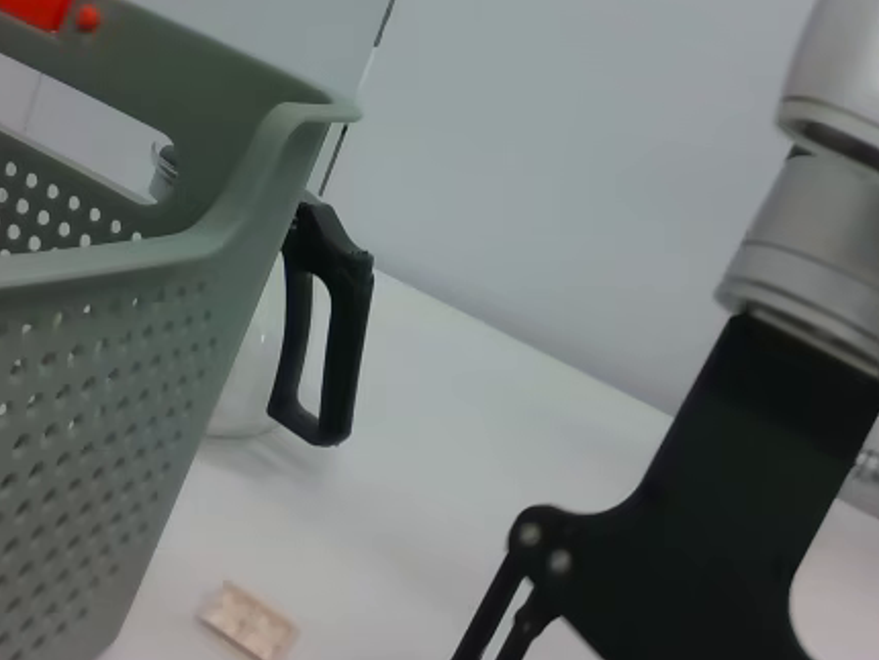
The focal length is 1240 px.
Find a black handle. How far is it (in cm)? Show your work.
Position in the image: (319, 250)
Edges: (311, 445), (333, 211)
Size in pixels = sqrt((333 - 311)^2 + (445 - 211)^2) = 235 px
Physical size: about 10.8 cm
Distance = focal length * physical size / size in pixels = 1240 * 10.8 / 235 = 57.0 cm
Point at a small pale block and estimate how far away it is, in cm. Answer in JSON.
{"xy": [238, 616], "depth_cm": 44.1}
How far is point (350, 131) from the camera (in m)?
1.006
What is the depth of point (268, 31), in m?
0.829
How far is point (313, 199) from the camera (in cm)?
58.5
